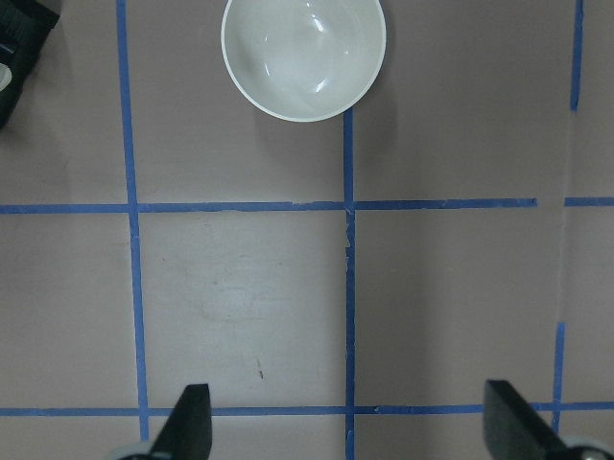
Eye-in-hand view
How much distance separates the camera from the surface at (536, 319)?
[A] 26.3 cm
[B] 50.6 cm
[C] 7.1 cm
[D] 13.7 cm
[B]
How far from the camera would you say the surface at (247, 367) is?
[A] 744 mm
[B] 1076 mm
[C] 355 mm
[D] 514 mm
[D]
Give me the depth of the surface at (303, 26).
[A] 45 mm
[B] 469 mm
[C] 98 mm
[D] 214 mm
[B]
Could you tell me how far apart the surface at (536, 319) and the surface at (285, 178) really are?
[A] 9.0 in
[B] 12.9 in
[B]
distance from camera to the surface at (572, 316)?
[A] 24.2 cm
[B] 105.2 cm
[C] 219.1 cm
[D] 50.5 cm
[D]
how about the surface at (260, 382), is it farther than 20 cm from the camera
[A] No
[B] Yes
[B]
